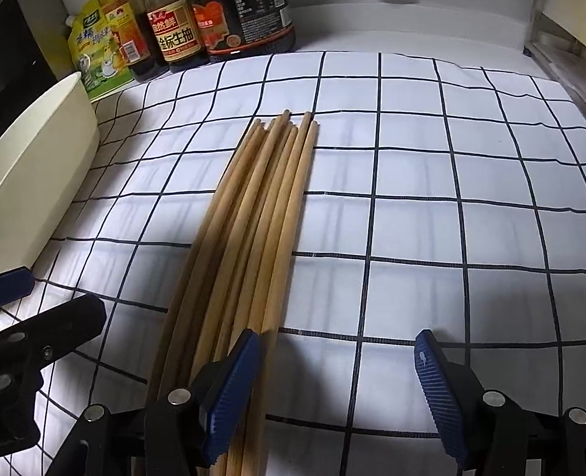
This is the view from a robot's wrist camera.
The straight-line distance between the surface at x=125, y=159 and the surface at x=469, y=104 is 28.3 centimeters.
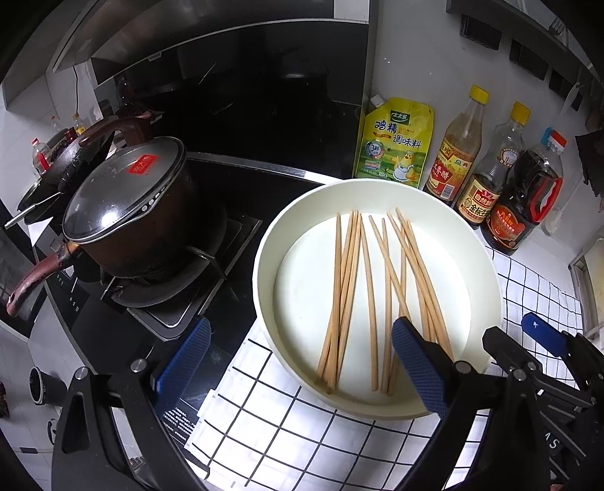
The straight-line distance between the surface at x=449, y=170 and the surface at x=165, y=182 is 39.4 centimeters.
